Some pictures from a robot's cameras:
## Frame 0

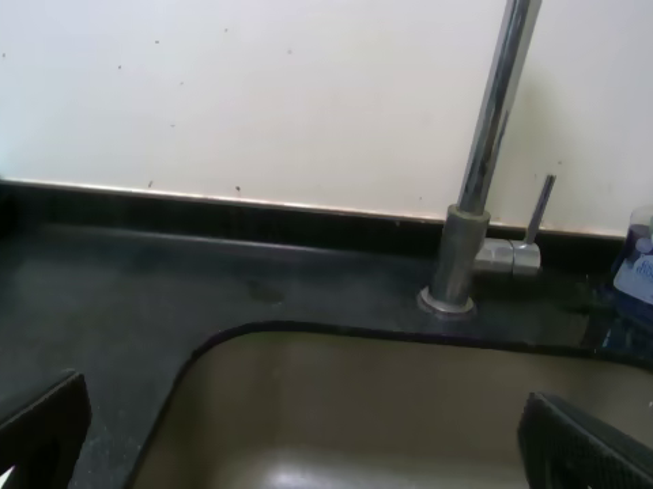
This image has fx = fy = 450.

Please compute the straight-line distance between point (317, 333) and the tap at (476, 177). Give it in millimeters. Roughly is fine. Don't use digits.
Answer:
one hundred eighty-eight millimetres
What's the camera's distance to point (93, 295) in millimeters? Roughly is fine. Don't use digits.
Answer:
three hundred ninety-two millimetres
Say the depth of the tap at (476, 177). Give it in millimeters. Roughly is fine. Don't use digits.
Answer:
three hundred eighty millimetres
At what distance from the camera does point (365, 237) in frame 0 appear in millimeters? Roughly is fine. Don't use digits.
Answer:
four hundred ninety-five millimetres
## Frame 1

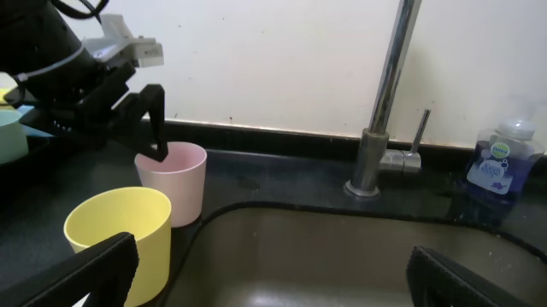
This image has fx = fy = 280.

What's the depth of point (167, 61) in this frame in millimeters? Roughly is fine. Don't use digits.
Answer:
four hundred sixty-one millimetres
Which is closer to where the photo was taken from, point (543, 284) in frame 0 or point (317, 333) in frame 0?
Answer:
point (317, 333) in frame 0
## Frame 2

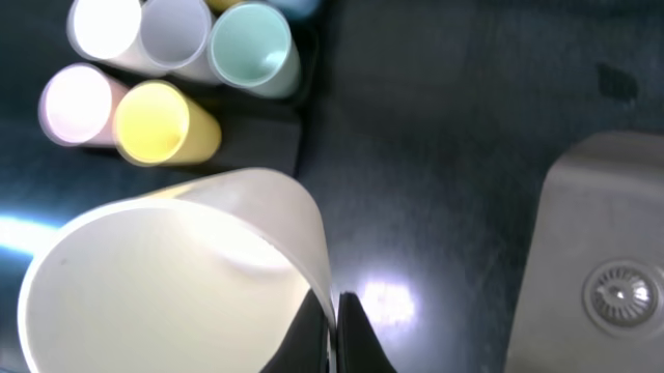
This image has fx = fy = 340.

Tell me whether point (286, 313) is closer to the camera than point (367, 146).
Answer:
yes
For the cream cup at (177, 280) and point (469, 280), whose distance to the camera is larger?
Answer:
point (469, 280)
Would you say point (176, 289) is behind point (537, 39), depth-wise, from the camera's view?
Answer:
no
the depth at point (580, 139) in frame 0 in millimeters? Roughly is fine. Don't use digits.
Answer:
four hundred seventy-three millimetres
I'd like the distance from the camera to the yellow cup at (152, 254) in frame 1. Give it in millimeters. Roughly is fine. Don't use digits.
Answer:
two hundred eighteen millimetres
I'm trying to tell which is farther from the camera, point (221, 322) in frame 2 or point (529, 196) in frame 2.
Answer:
point (529, 196) in frame 2
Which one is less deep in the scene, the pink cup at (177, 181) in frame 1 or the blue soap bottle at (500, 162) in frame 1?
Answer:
the pink cup
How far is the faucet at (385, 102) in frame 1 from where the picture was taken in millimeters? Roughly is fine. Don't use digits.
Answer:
three hundred sixty-seven millimetres
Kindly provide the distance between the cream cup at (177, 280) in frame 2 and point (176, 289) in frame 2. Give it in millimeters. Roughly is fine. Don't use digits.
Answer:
three millimetres
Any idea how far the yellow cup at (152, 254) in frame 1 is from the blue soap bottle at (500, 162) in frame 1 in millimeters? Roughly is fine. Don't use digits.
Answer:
four hundred seventy-five millimetres
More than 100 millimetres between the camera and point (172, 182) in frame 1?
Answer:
yes
